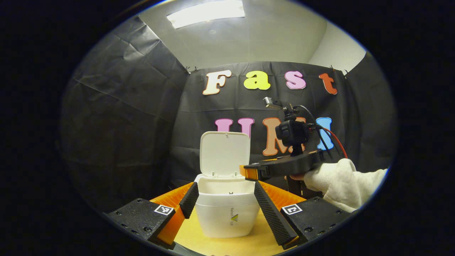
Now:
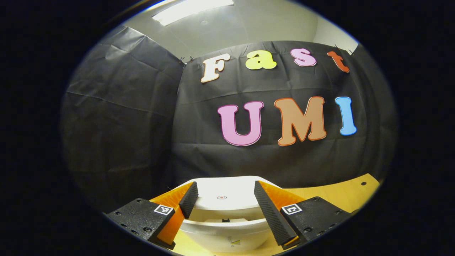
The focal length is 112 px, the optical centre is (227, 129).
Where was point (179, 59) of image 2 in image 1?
[184, 68]
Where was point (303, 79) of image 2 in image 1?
[291, 101]
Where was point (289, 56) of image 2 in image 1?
[283, 78]
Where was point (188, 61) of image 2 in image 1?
[193, 71]
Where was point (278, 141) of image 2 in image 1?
[262, 152]
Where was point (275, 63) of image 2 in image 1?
[269, 85]
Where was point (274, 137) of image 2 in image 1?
[260, 148]
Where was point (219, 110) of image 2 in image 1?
[216, 122]
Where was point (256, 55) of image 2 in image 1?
[254, 75]
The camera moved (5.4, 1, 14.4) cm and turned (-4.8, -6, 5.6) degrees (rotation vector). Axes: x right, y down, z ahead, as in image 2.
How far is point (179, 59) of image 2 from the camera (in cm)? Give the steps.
Same point in image 1: (184, 68)
Lens distortion: too large to triangulate
Estimated depth ≈ 89.4 cm
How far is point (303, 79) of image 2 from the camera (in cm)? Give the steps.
Same point in image 1: (291, 101)
Lens distortion: too large to triangulate
Estimated depth ≈ 54.9 cm
